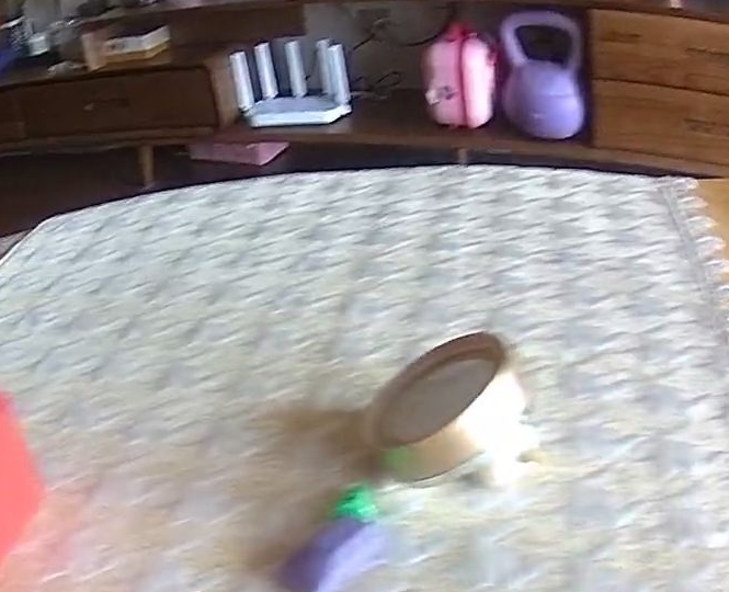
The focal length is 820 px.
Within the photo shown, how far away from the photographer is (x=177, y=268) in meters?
0.548

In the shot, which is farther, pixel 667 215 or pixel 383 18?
pixel 383 18

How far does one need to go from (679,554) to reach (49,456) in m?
0.298

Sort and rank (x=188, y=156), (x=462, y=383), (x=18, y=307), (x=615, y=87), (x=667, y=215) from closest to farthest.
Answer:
(x=462, y=383), (x=18, y=307), (x=667, y=215), (x=615, y=87), (x=188, y=156)

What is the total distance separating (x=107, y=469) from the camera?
0.367 meters

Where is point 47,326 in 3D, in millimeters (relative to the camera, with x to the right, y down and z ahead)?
(-201, 16, 496)

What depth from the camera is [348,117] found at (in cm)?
189.9

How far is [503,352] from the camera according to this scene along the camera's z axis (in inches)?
13.11

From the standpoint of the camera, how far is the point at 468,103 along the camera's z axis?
1700 millimetres

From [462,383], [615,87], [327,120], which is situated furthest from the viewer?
[327,120]

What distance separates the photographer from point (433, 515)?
1.090 feet

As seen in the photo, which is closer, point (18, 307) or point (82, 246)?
point (18, 307)

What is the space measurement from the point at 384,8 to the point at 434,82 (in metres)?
0.400

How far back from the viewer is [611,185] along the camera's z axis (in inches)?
24.81

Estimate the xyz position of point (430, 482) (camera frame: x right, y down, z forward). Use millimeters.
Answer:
(30, 79, 348)

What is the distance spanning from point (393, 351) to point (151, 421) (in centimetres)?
13.4

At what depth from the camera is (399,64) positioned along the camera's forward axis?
1.999m

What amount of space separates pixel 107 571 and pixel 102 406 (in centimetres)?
12.5

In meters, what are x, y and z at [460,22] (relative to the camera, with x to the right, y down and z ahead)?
(0.242, -0.618, 1.778)

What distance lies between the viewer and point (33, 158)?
2342mm

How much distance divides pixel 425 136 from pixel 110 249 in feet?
4.127

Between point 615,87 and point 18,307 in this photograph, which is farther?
point 615,87

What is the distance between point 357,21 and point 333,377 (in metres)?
1.743
